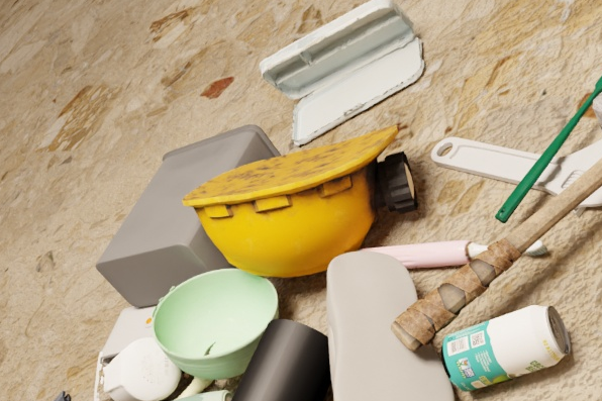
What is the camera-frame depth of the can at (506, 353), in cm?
81.9
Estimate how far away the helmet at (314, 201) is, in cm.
106.2
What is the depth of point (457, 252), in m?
0.94
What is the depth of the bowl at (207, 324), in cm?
107.4
